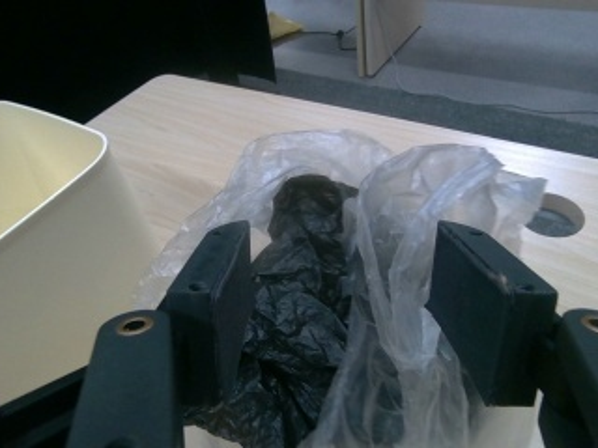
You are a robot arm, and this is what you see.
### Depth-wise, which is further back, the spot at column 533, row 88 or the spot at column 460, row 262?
The spot at column 533, row 88

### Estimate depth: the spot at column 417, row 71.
1.75 m

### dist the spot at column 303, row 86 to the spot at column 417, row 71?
0.50 m

